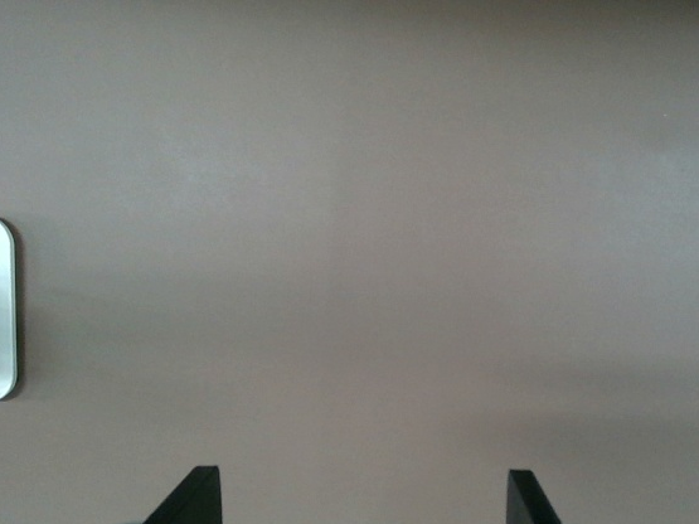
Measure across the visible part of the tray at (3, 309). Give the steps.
Physical size ≈ 20.0 cm
Opposite edges: (6, 226), (6, 396)
Size in pixels = 396 − 226 = 170 px
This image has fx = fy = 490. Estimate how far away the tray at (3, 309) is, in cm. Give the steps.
Depth = focal length × physical size / size in pixels = 490 × 20.0 / 170 = 57.6 cm
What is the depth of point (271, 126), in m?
0.54
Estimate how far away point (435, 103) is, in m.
0.54
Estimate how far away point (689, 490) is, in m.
0.59
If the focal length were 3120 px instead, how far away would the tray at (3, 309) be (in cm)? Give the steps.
Depth = focal length × physical size / size in pixels = 3120 × 20.0 / 170 = 367.1 cm
